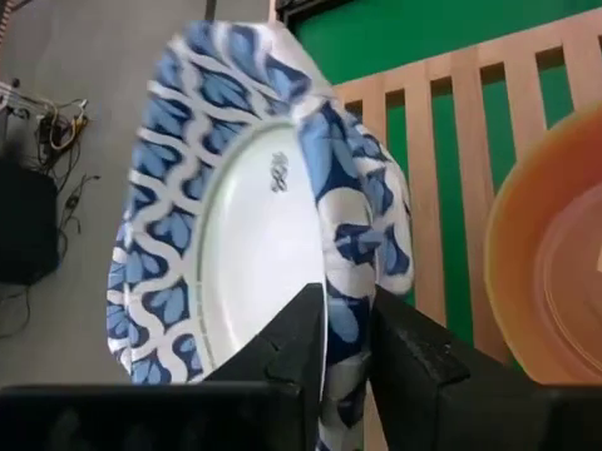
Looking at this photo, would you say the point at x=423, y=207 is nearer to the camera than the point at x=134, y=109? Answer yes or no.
Yes.
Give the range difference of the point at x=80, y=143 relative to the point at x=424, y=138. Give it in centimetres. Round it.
206
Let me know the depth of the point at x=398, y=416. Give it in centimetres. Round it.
8
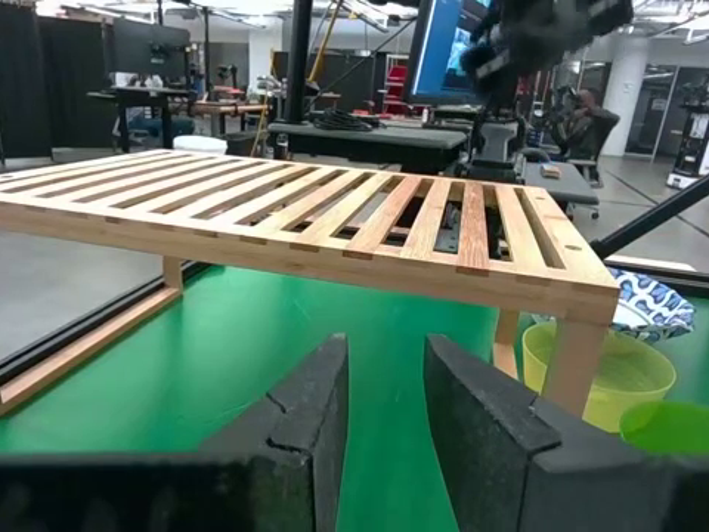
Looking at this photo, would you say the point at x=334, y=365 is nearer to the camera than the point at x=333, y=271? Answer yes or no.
Yes.
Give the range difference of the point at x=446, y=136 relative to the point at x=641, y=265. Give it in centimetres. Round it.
46
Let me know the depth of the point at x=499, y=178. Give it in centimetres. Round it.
67
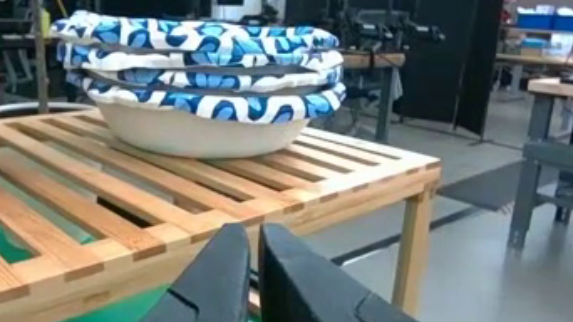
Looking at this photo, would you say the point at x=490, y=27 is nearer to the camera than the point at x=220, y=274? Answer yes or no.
No.
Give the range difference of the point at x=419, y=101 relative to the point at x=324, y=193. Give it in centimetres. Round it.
479
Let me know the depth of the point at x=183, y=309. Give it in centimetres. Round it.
7
